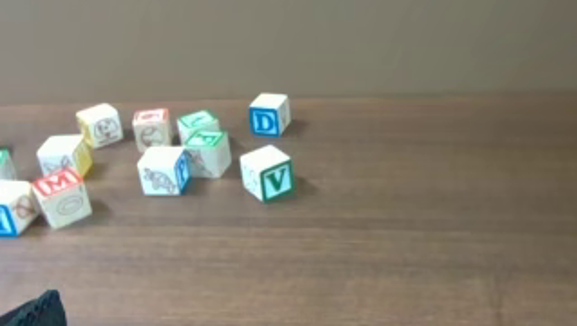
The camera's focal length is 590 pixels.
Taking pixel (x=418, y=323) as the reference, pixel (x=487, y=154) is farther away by 15.0 centimeters.
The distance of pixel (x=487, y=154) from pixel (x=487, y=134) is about 3.8 centimeters.
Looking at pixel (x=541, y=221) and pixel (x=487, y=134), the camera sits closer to pixel (x=541, y=221).
